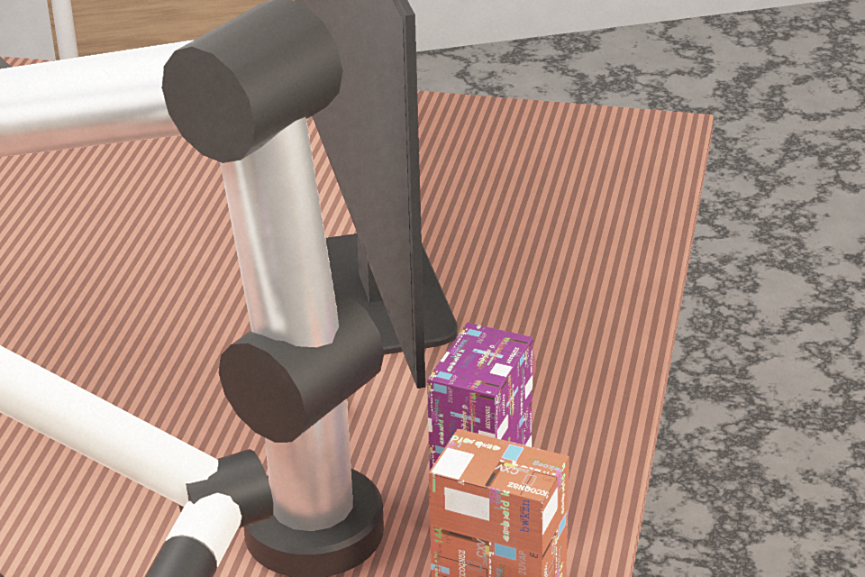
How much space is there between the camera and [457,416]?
1585mm

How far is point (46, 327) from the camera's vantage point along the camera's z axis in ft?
6.39

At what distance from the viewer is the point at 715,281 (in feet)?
11.27

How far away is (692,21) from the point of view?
432.2cm

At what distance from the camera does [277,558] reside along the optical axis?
1.62m

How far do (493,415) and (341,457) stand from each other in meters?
0.14

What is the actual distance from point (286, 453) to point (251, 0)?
140.0 centimetres

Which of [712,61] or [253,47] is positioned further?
[712,61]

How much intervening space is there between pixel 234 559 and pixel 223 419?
0.20 m

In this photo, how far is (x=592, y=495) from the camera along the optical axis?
1710mm

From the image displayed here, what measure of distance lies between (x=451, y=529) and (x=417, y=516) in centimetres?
18.2

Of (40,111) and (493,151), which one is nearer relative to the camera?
(40,111)

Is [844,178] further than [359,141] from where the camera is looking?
Yes

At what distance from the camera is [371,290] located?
6.393 ft

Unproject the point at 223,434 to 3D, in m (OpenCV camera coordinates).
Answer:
(-0.199, 0.139, 1.795)

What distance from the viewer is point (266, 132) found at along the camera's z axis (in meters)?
1.40

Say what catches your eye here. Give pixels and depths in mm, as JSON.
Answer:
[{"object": "monitor", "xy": [381, 177], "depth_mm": 1704}]

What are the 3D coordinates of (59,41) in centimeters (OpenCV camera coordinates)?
(-55.4, -36.8, 280.6)
